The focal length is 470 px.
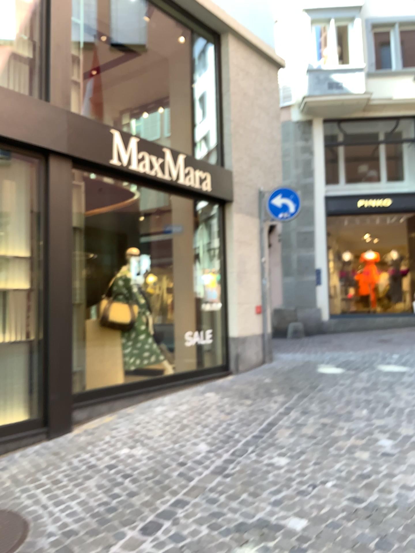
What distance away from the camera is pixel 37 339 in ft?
14.2

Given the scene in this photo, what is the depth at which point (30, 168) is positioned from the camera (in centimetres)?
441

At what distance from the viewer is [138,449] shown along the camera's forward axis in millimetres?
3879

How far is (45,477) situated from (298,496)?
72.9 inches

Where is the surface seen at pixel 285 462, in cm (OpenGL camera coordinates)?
(57, -138, -344)

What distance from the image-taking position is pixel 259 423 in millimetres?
4371

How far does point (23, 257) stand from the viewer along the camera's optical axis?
14.1ft

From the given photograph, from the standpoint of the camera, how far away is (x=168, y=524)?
2.72 metres

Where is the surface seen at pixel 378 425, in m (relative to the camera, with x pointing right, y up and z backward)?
(1.45, -1.29, -3.99)

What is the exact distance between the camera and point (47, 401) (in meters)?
4.40

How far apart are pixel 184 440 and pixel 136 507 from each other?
1.11 meters

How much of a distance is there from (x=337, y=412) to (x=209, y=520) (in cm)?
215

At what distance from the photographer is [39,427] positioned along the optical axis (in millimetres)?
4379

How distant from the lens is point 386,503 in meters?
2.70

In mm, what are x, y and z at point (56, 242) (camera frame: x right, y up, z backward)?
(-1457, 316, -4484)
